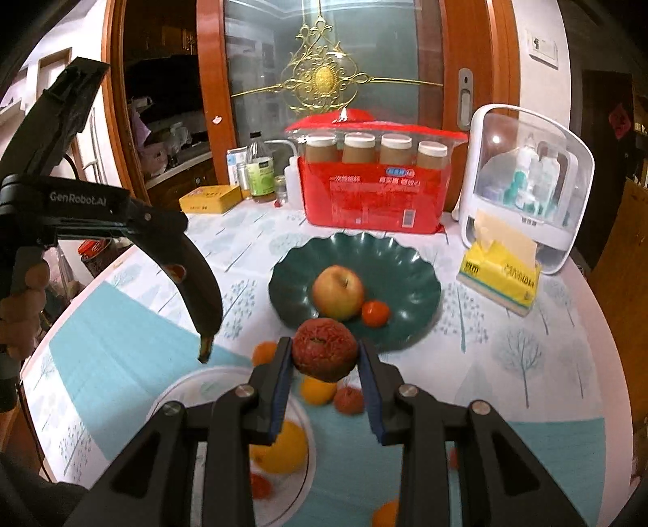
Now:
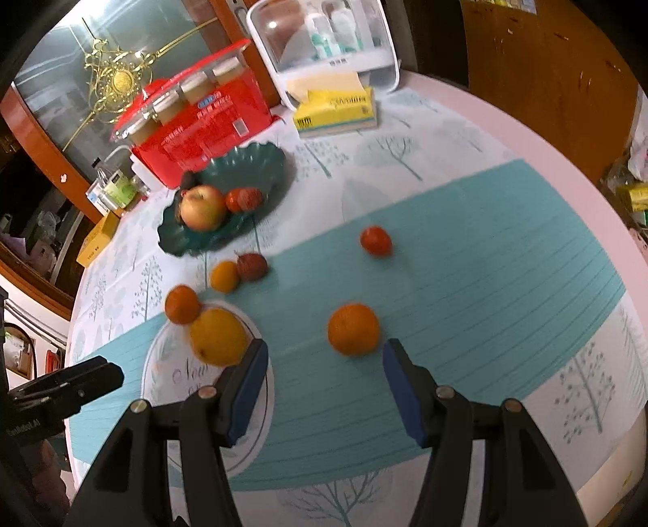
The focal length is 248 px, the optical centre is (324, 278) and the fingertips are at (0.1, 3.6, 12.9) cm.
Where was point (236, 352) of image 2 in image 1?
[288, 467]
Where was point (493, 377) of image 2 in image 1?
out of view
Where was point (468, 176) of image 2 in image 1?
[559, 422]
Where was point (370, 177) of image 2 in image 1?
[494, 376]
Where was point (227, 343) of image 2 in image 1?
[284, 461]
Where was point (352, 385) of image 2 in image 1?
out of view
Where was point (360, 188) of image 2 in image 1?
[481, 382]
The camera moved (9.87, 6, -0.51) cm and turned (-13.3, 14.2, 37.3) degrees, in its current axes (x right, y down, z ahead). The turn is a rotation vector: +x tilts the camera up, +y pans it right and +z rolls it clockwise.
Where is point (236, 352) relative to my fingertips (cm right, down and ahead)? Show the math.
In image 1: (288, 467)
Lens distortion: too large to triangulate
Depth by eye ≈ 20.1 cm
Right of the camera ≈ -7.7 cm
Down from the camera ≈ 6.5 cm
Offset = (right, down, depth) - fingertips = (-7.7, 6.5, 20.1) - (0.1, 3.6, 12.9) = (-7.8, 2.9, 7.2) cm
Between the fingers? no
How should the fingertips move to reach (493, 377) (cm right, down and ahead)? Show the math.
In image 1: out of view, so can't triangulate
Depth by eye ≈ 14.8 cm
Right of the camera ≈ 13.0 cm
Down from the camera ≈ 7.7 cm
Offset = (right, down, depth) - fingertips = (13.0, 7.7, 14.8) - (0.1, 3.6, 12.9) = (12.9, 4.1, 1.9) cm
Between the fingers? no
